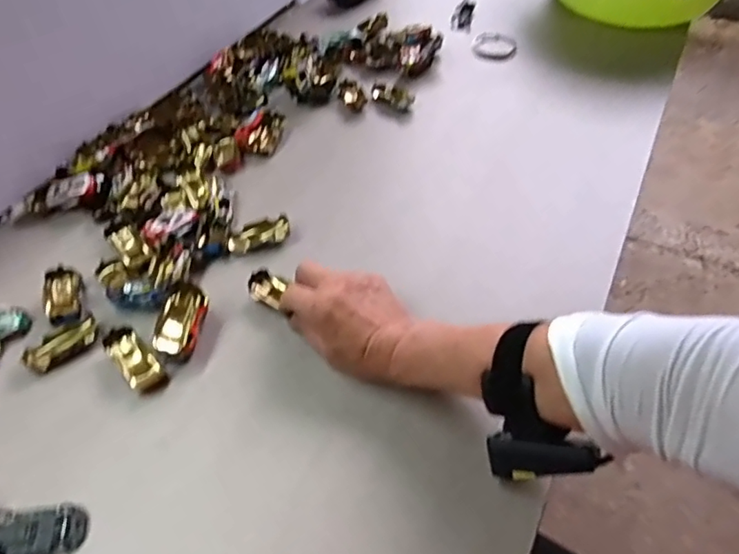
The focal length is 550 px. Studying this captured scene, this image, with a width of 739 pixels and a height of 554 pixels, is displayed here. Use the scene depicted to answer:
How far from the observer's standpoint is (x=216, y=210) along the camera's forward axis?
56.2 centimetres

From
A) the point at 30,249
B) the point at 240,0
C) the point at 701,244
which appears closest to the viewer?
the point at 30,249

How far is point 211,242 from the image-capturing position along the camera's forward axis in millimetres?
549

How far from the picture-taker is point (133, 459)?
41.6cm

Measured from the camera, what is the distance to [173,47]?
1.268 metres

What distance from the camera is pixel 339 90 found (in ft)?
2.359

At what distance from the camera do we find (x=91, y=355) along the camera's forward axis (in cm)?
46.8

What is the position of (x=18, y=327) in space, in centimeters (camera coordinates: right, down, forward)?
(-31.0, 4.5, 48.5)

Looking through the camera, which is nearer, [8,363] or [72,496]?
[72,496]

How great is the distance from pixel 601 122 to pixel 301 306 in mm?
455

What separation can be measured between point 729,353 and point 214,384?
36.1 cm

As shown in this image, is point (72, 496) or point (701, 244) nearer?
point (72, 496)

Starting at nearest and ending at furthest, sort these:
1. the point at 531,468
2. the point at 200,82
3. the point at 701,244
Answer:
the point at 531,468 → the point at 200,82 → the point at 701,244

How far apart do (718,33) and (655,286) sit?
141.6 centimetres

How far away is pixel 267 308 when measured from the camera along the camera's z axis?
0.495m

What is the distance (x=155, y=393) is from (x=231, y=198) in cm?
22.6

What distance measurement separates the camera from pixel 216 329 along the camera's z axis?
0.488 metres

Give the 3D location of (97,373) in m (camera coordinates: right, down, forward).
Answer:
(-0.226, 0.080, 0.457)

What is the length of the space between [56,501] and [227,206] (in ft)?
1.007

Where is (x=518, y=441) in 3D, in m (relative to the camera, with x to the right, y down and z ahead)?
(0.102, 0.112, 0.376)

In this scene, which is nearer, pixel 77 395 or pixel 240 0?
pixel 77 395

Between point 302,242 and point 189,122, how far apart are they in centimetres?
26.0

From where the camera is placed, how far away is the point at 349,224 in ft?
1.948
